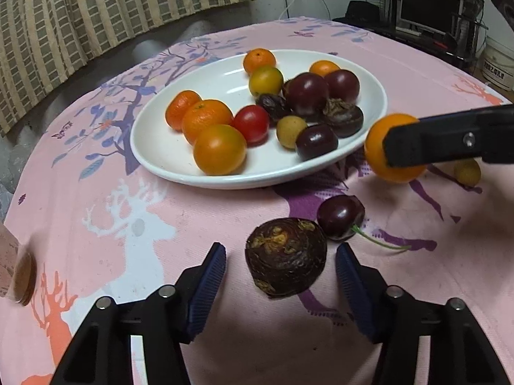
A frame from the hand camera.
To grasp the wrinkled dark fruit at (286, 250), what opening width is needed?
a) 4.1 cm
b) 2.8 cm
a

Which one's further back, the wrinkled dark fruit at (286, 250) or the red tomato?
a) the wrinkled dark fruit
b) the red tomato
b

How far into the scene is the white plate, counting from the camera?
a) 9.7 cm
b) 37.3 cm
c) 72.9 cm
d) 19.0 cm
d

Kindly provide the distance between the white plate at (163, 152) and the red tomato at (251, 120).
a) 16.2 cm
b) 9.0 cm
b

